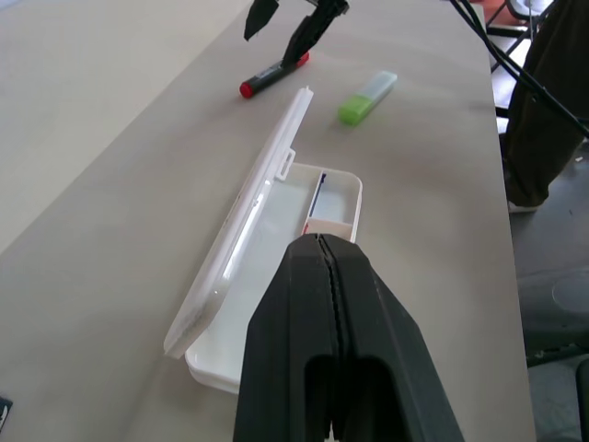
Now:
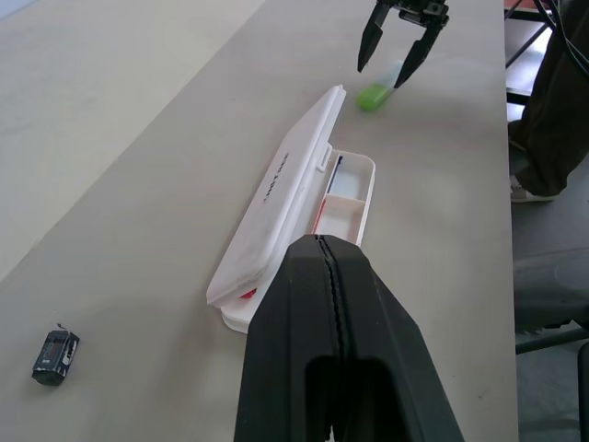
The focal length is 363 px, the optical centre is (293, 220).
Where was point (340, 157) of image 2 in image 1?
[324, 174]
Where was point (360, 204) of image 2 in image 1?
[347, 228]
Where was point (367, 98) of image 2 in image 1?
[350, 110]
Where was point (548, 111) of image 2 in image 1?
[527, 123]
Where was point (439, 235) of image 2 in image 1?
[435, 259]
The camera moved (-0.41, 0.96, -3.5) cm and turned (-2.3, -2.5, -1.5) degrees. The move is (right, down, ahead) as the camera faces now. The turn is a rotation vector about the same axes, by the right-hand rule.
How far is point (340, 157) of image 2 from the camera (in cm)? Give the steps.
Match in image 1: (324, 174)
Lens distortion: small
Without the rotation = (324, 174) rotated by (2.3, 2.5, 1.5) degrees = (342, 160)
Parallax in y = 160 - 157 = 3 px, too small to triangulate
Estimated depth ≈ 36.5 cm
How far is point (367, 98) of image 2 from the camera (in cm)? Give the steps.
Match in image 1: (350, 110)
Lens distortion: small
Without the rotation = (350, 110) rotated by (2.3, 2.5, 1.5) degrees = (370, 95)
Parallax in x = 370 - 367 = 3 px, too small to triangulate
Estimated depth ≈ 41.7 cm
